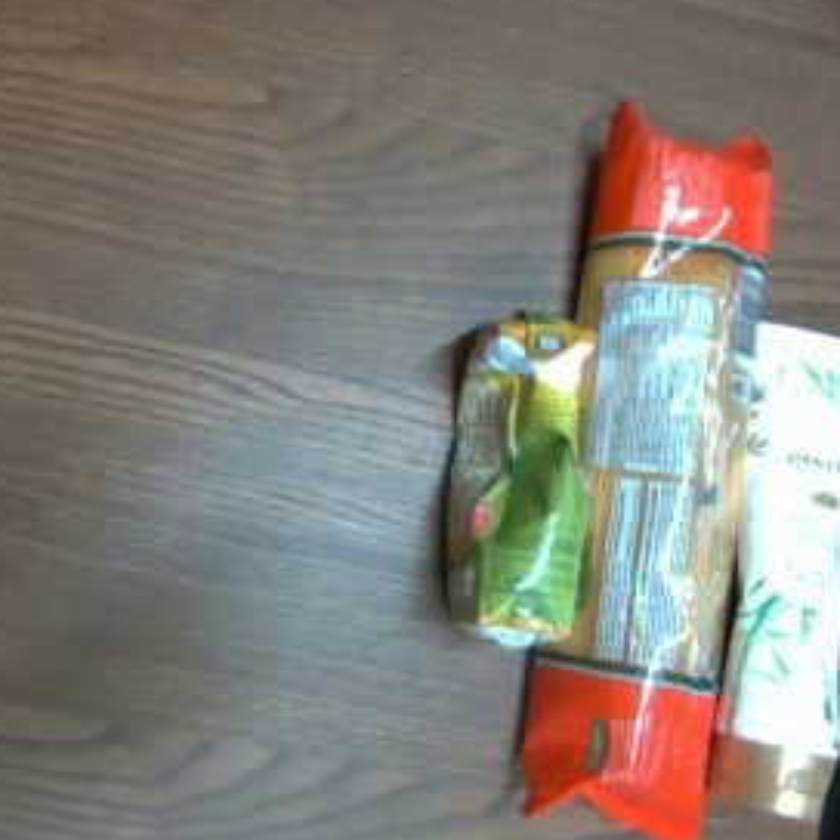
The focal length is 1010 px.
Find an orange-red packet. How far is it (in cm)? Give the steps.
Position in the image: (671, 282)
Endpoints: (608, 812), (694, 147)
Apparent size = sqrt((694 - 608)**2 + (812 - 147)**2) = 671 px
Real size ~ 28.0 cm
Depth = focal length * real size / apparent size = 1010 * 28.0 / 671 = 42.1 cm
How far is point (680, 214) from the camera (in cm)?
42.2
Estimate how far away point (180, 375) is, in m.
0.436
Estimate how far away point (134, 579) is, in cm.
42.6
